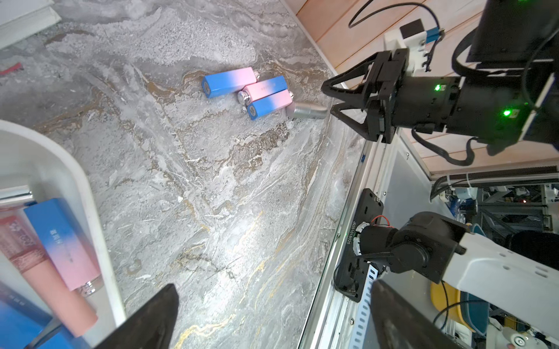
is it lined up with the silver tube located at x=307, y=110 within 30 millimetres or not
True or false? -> false
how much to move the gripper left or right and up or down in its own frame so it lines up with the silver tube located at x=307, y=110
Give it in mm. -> 56 right / 35 up
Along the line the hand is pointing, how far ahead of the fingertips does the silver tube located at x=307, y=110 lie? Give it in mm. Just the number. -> 282
